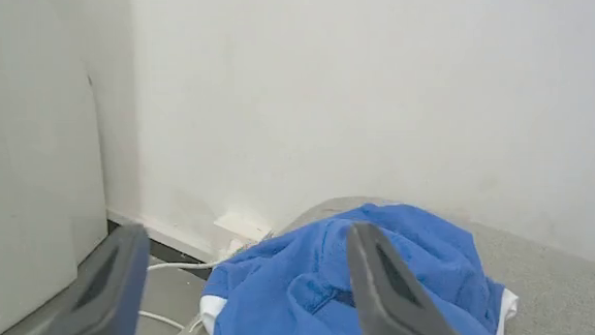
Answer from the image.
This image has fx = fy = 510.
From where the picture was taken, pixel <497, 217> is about 666 mm away.
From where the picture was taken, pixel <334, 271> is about 322 mm away.
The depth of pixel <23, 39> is 649 mm.
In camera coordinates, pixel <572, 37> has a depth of 550 mm.
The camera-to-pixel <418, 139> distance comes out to 672 mm.
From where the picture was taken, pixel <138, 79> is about 858 mm away.
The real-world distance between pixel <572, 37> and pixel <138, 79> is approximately 637 mm.
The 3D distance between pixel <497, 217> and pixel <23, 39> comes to 655 mm.
